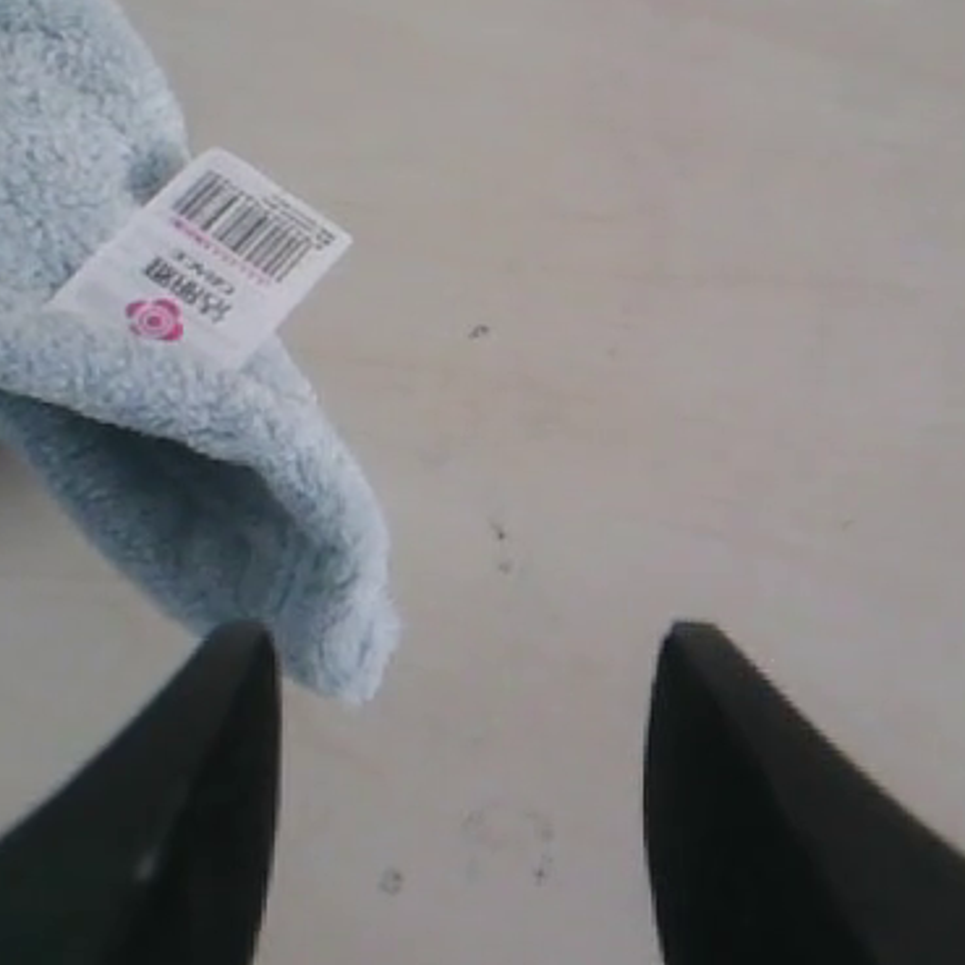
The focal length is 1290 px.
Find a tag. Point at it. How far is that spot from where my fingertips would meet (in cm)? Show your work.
Where the fingertips would meet: pixel (472, 717), depth ~ 12.0 cm
Tag: pixel (223, 257), depth ~ 20.9 cm
Ahead = object depth - fingertip depth = 20.9 - 12.0 = 8.9 cm
Right of the fingertips ~ -4.1 cm
Down from the fingertips ~ -5.1 cm
Straight-line distance = sqrt(ahead**2 + right**2 + down**2) = sqrt(8.9**2 + (-4.1)**2 + (-5.1)**2) = 11.0 cm
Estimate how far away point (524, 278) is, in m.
0.233
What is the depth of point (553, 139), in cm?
23.8
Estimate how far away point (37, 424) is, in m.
0.207
